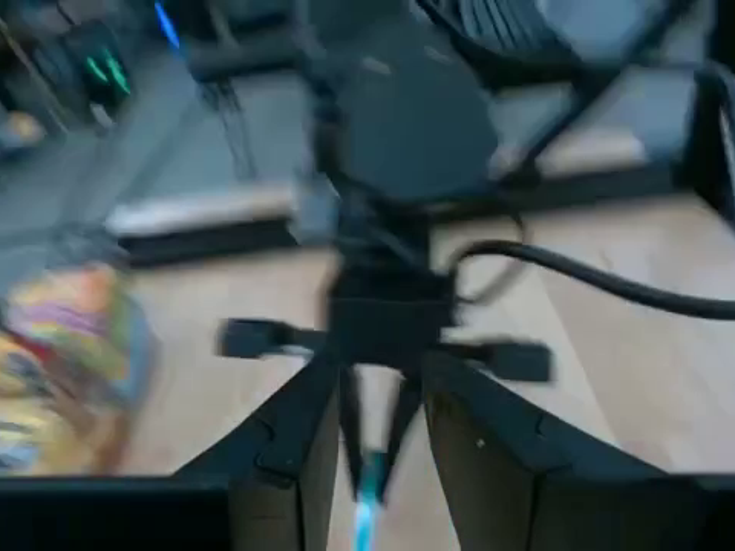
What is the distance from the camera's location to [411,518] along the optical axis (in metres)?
0.320

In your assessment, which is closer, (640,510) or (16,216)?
(640,510)

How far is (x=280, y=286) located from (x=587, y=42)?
0.541 meters

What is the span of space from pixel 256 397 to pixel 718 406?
34.0cm

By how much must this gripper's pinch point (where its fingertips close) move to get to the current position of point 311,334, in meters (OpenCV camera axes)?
(-0.034, 0.013, 0.172)

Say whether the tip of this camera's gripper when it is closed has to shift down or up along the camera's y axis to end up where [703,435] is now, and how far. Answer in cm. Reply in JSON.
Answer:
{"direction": "down", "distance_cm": 8.4}

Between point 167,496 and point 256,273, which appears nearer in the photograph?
point 167,496

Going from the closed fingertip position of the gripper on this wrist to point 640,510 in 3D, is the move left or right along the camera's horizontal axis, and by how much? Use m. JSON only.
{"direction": "right", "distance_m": 0.021}

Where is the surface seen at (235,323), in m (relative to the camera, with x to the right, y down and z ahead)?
(-0.073, 0.026, 0.267)

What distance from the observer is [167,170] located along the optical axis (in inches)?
116.81

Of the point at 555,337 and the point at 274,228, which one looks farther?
the point at 274,228

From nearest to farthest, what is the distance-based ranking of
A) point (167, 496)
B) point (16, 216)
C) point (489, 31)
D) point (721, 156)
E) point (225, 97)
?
1. point (167, 496)
2. point (721, 156)
3. point (489, 31)
4. point (225, 97)
5. point (16, 216)

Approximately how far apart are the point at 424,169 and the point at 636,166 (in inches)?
19.02

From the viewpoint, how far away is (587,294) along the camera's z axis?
0.455 meters

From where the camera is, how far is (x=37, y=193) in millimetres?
3119

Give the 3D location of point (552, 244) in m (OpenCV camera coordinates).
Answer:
(0.186, -0.032, 0.518)

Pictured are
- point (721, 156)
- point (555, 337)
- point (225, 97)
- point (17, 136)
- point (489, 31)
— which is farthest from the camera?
point (17, 136)

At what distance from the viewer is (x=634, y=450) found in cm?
33.5

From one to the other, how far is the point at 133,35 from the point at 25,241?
2.981 meters

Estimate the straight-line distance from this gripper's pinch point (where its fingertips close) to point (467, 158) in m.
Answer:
0.111

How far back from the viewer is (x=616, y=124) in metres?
0.670

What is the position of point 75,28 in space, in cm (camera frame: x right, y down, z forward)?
(-238.9, -202.9, 387.6)

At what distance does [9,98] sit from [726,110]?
4.594 metres

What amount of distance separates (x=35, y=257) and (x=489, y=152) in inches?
113.74

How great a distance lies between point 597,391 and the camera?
0.375 m

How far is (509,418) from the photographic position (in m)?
0.074

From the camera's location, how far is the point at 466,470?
0.264ft
